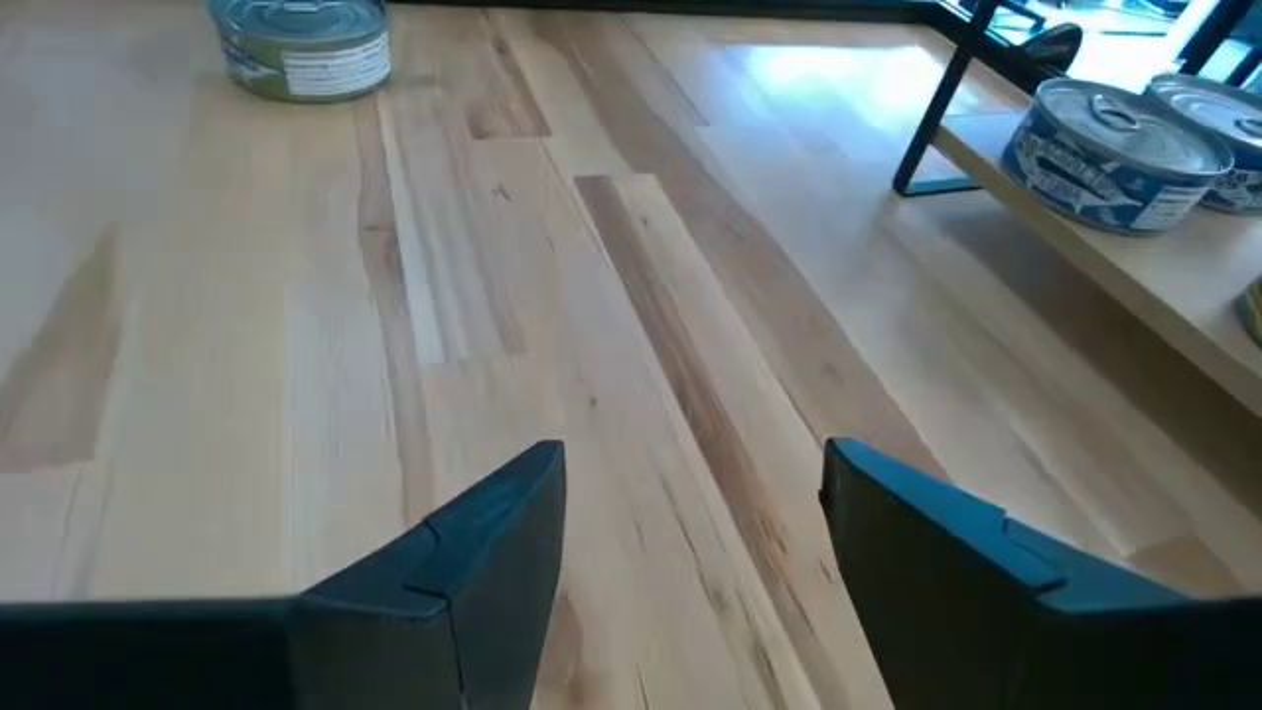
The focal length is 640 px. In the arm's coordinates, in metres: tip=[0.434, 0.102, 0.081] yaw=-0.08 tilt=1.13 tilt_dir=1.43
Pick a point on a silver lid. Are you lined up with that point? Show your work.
Silver lid: at (1097, 111)
Spot straight below the gripper: (639, 656)
Gap right in the picture: about 0.199 m
Gap up in the picture: about 0.223 m
Picture right, in the arm's axes = (cos(yaw), sin(yaw)) = (cos(-0.08), sin(-0.08)) = (0.997, -0.080)
Picture up, in the arm's axes = (-sin(yaw), cos(yaw)) = (0.080, 0.997)
Move = gap right * picture right + gap up * picture up = 0.199 * (0.997, -0.080) + 0.223 * (0.080, 0.997) = (0.216, 0.206) m
New position = tip + move = (0.434, 0.102) + (0.216, 0.206) = (0.650, 0.308) m
Length of the move = sqrt(0.216^2 + 0.206^2) = 0.298 m
Lined up (within 0.02 m)? 0.298 >= 0.02, so no
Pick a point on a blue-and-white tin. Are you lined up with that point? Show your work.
Blue-and-white tin: at (1219, 107)
Spot straight below the gripper: (639, 656)
Gap right in the picture: about 0.280 m
Gap up in the picture: about 0.251 m
Picture right, in the arm's axes = (cos(yaw), sin(yaw)) = (cos(-0.08), sin(-0.08)) = (0.997, -0.080)
Picture up, in the arm's axes = (-sin(yaw), cos(yaw)) = (0.080, 0.997)
Move = gap right * picture right + gap up * picture up = 0.280 * (0.997, -0.080) + 0.251 * (0.080, 0.997) = (0.299, 0.228) m
New position = tip + move = (0.434, 0.102) + (0.299, 0.228) = (0.733, 0.330) m
Length of the move = sqrt(0.299^2 + 0.228^2) = 0.376 m
Lined up (within 0.02 m)? 0.376 >= 0.02, so no
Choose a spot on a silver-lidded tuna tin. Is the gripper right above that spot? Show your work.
Silver-lidded tuna tin: at (1115, 160)
Spot straight below the gripper: (639, 656)
Gap right in the picture: about 0.187 m
Gap up in the picture: about 0.181 m
Picture right, in the arm's axes = (cos(yaw), sin(yaw)) = (cos(-0.08), sin(-0.08)) = (0.997, -0.080)
Picture up, in the arm's axes = (-sin(yaw), cos(yaw)) = (0.080, 0.997)
Move = gap right * picture right + gap up * picture up = 0.187 * (0.997, -0.080) + 0.181 * (0.080, 0.997) = (0.201, 0.165) m
New position = tip + move = (0.434, 0.102) + (0.201, 0.165) = (0.635, 0.267) m
Length of the move = sqrt(0.201^2 + 0.165^2) = 0.260 m
Lined up (within 0.02 m)? 0.260 >= 0.02, so no
